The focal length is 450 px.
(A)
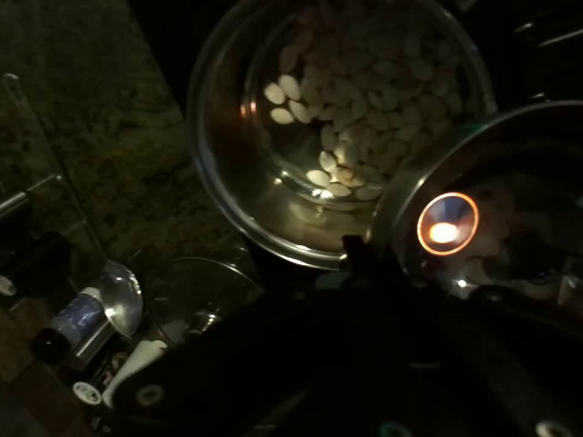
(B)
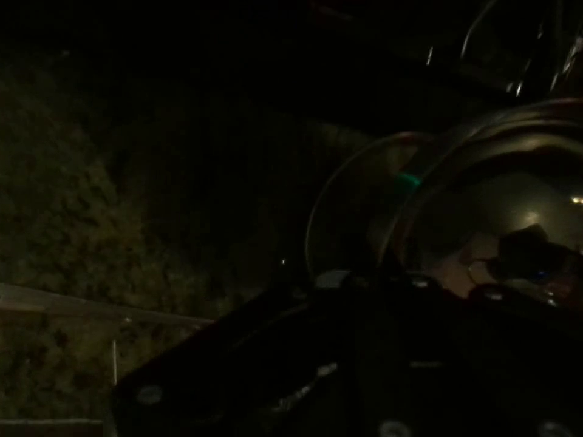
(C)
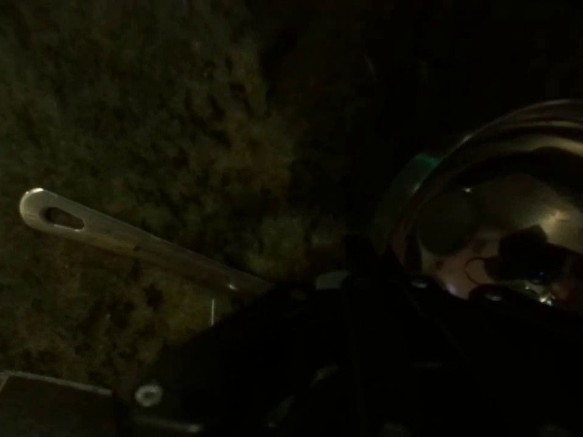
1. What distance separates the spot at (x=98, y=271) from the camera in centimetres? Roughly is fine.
24 cm.
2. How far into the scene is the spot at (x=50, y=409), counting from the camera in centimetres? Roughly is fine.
25 cm.
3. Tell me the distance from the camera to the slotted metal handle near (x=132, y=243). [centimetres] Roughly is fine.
23 cm.
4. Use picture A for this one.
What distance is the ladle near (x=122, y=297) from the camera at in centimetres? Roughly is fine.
58 cm.
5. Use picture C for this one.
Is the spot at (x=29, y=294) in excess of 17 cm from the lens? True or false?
True.
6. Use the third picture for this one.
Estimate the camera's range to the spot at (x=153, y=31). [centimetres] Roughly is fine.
19 cm.
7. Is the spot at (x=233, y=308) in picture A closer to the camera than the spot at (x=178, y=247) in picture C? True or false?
False.
